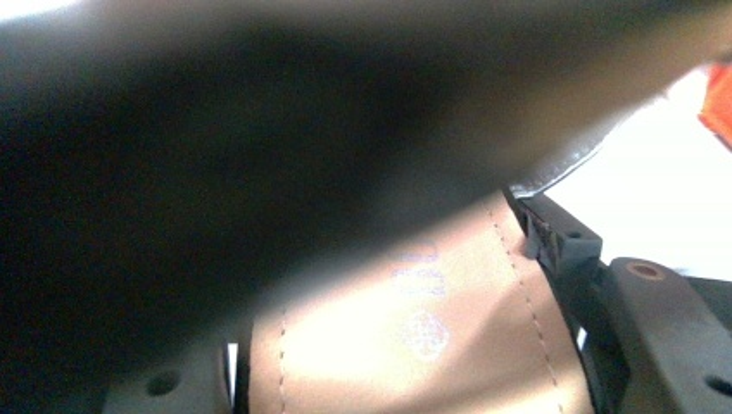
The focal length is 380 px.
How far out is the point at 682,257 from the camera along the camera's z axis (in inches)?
5.47

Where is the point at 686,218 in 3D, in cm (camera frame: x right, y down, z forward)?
(13.0, 0.5, 15.0)

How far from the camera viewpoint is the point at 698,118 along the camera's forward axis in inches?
7.26

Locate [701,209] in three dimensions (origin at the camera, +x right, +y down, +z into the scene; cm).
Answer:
(13.9, 0.1, 15.3)

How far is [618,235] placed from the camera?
142 mm

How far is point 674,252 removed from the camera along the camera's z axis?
140 mm

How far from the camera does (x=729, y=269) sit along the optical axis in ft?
0.454

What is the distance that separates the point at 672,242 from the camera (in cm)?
14.3

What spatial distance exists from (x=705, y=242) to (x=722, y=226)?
0.014 m

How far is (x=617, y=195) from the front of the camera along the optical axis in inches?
6.05

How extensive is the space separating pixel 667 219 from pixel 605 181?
2.7cm

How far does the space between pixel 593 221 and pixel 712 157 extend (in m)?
0.080

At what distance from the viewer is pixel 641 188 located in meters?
0.157

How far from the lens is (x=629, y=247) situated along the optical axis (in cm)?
14.0

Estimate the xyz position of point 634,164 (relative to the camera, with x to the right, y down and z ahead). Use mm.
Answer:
(120, -18, 164)
